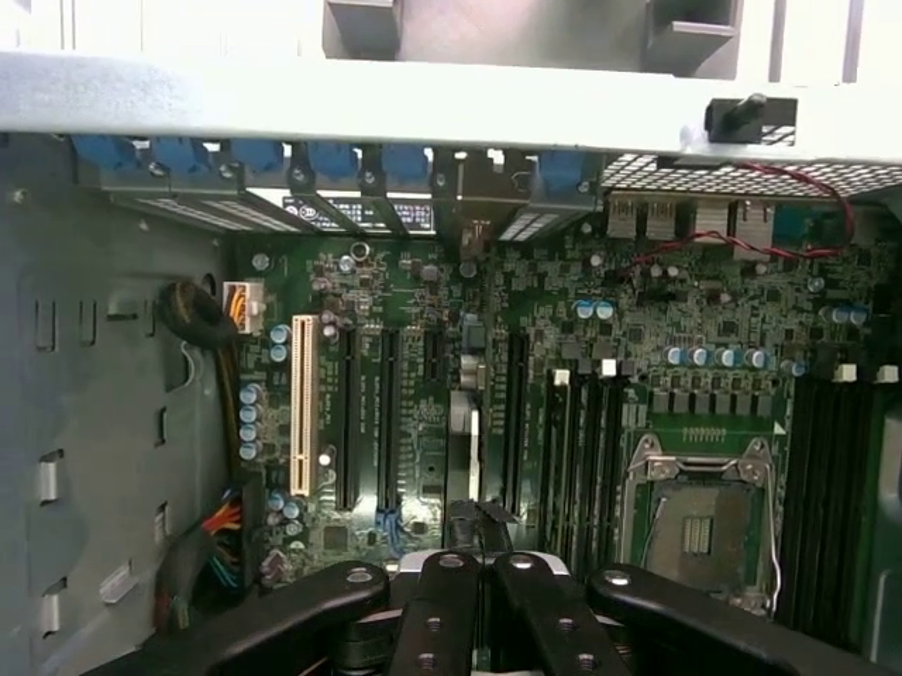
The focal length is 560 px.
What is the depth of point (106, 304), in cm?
17.6
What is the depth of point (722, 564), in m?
0.279
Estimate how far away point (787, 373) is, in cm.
27.3
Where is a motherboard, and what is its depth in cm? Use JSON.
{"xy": [574, 386], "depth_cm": 26.8}
